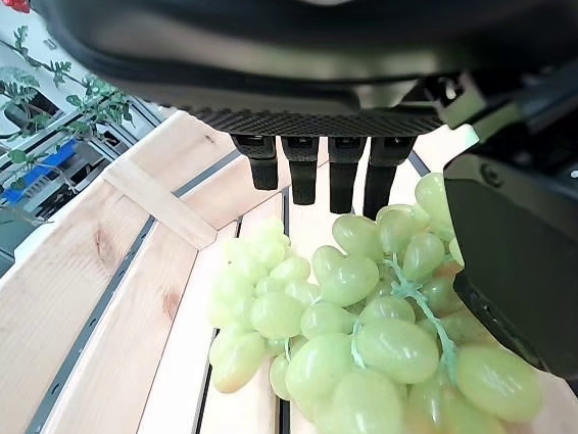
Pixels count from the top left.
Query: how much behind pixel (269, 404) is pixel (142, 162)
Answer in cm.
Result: 16.3
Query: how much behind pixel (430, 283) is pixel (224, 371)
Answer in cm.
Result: 2.9
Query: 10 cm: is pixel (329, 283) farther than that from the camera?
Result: yes
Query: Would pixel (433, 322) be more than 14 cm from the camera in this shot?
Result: no
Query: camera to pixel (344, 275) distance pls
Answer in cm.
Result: 12.6
